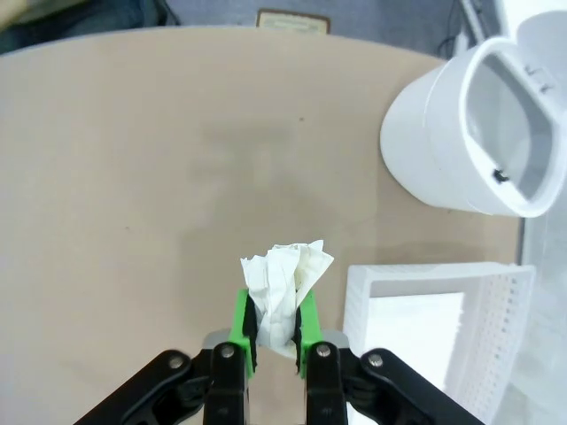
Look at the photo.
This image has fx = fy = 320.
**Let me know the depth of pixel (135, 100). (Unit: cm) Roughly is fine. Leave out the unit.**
28

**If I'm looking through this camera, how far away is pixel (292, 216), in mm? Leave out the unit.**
308

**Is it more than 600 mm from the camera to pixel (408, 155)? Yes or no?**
no

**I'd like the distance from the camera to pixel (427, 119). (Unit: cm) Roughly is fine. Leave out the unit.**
22

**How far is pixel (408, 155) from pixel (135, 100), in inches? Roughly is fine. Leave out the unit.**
10

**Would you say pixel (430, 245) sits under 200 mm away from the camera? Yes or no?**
no

